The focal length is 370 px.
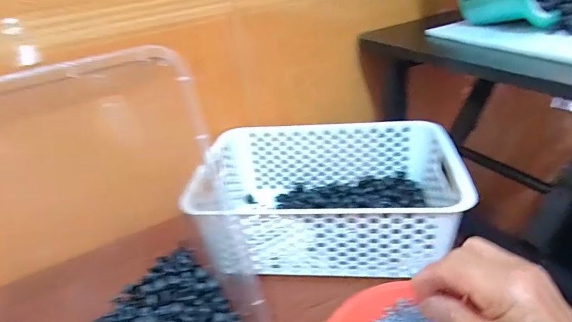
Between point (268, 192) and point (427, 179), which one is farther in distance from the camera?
point (268, 192)

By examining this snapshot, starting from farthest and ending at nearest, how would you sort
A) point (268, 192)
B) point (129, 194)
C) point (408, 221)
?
1. point (129, 194)
2. point (268, 192)
3. point (408, 221)

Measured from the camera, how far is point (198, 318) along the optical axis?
0.360 metres

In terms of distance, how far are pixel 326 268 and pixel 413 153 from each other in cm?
22.0

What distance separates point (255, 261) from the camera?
0.444m

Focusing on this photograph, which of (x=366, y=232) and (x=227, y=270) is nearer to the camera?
(x=366, y=232)

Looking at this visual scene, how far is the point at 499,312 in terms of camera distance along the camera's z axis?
21.5 centimetres

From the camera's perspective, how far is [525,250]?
462 millimetres

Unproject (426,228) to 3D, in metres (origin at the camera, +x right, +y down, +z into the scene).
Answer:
(0.143, 0.069, 0.377)

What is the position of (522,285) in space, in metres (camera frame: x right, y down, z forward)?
(0.134, 0.071, 0.211)

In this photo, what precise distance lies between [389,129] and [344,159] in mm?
79

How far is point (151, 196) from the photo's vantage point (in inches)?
31.50

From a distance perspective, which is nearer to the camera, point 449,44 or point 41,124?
point 449,44

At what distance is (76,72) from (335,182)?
41.3cm

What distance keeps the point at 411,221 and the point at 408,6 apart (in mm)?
404

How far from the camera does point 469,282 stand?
230mm

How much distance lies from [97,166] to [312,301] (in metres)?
0.508

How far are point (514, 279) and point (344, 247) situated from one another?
208 millimetres

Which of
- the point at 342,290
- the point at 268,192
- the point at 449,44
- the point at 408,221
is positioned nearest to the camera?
the point at 408,221

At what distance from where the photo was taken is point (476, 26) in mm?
531

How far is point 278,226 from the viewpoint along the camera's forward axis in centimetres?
40.6

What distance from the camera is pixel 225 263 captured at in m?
0.444

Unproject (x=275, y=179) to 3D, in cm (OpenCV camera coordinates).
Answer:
(-1.8, 3.0, 59.6)
